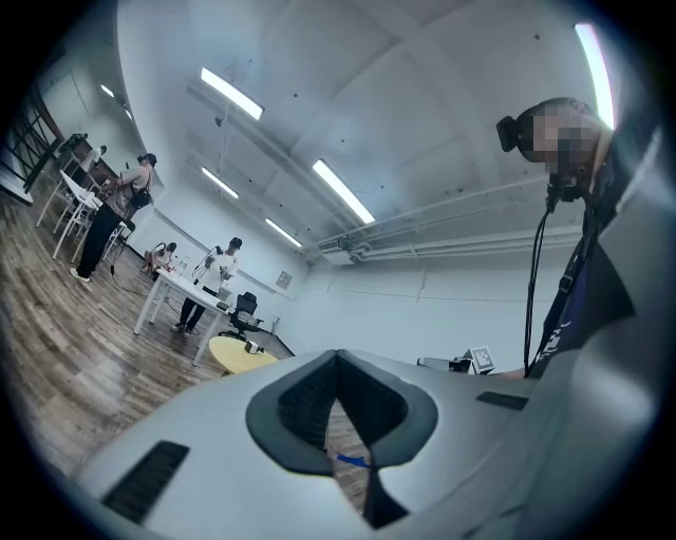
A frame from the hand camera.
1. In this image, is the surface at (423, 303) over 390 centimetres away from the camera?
No.
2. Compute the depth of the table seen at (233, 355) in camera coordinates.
85.0 centimetres.
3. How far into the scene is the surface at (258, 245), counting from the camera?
553.3 centimetres.
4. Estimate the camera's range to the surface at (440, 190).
254.5 centimetres.
